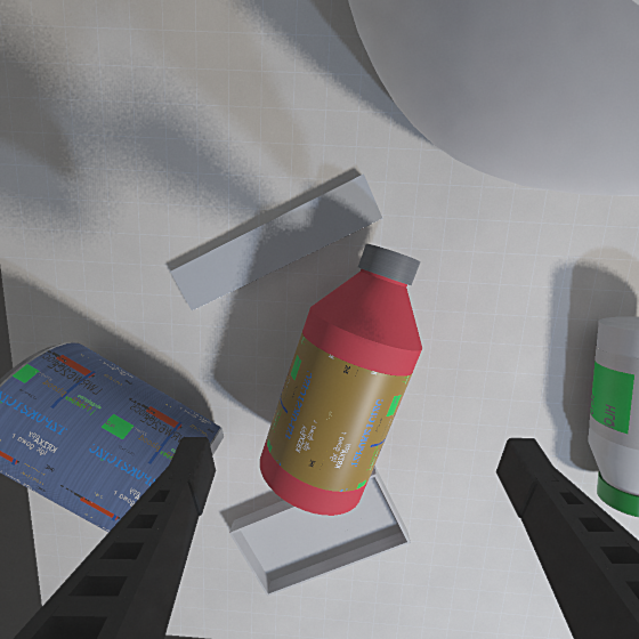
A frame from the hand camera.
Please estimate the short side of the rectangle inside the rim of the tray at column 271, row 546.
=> 55 mm
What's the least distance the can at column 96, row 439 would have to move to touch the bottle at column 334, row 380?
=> 25 mm
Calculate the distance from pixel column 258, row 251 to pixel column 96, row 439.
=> 131 mm
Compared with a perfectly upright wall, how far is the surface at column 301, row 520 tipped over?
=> 90 degrees
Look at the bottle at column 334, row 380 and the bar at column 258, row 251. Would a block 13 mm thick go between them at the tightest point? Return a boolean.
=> true
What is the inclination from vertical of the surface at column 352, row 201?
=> 90 degrees
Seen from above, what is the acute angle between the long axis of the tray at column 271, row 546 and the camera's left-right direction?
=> 26 degrees
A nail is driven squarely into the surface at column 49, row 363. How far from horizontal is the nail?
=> 22 degrees
